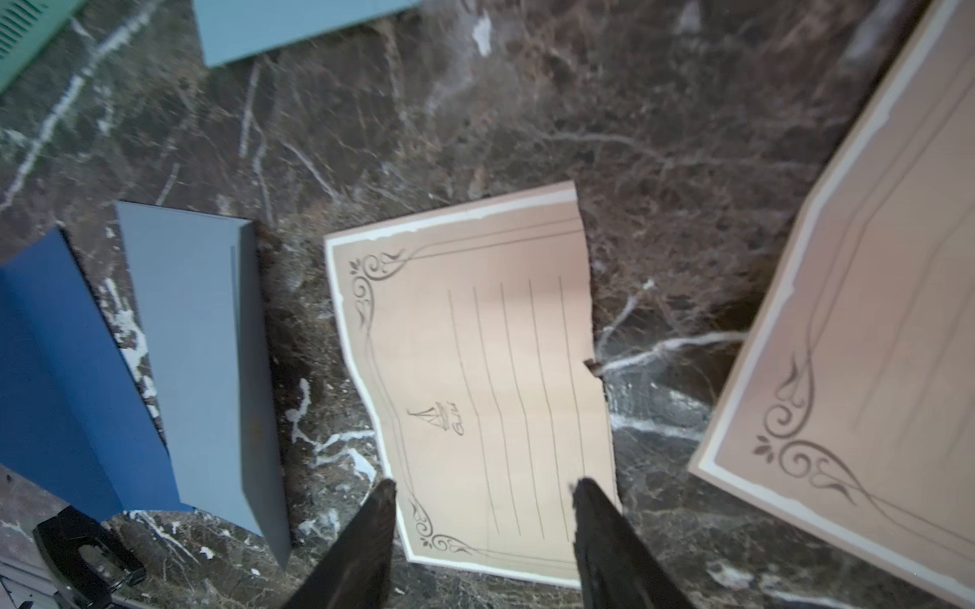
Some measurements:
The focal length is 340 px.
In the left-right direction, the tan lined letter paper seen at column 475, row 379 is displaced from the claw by 0.5 centimetres left.
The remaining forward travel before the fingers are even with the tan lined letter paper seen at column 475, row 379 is 6.8 centimetres.
